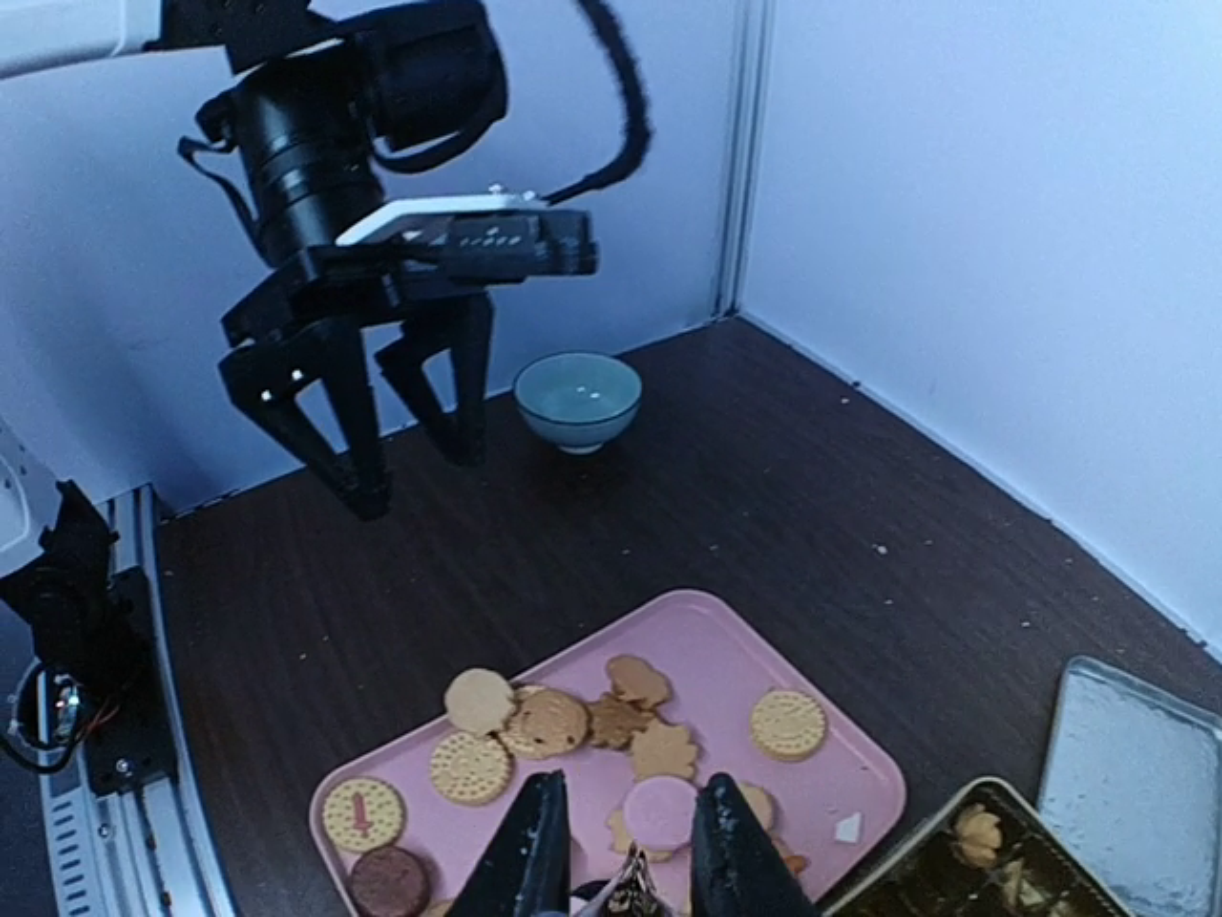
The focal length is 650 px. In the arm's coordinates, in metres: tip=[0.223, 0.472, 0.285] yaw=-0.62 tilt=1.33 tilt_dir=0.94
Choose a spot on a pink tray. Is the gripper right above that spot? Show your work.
Pink tray: at (718, 663)
Spot straight below the gripper: below the image
Offset right in the image ≈ 0.068 m
Offset up in the image ≈ 0.203 m
Image right, in the arm's axes = (cos(yaw), sin(yaw)) = (cos(-0.62), sin(-0.62)) = (0.814, -0.581)
Image up, in the arm's axes = (-sin(yaw), cos(yaw)) = (0.581, 0.814)
Move = offset right × image right + offset up × image up = 0.068 × (0.814, -0.581) + 0.203 × (0.581, 0.814) = (0.173, 0.126) m
New position = tip + move = (0.223, 0.472) + (0.173, 0.126) = (0.396, 0.598) m
Length of the move = √(0.173² + 0.126²) = 0.214 m
Lined up (within 0.02 m)? 0.214 ≥ 0.02, so no
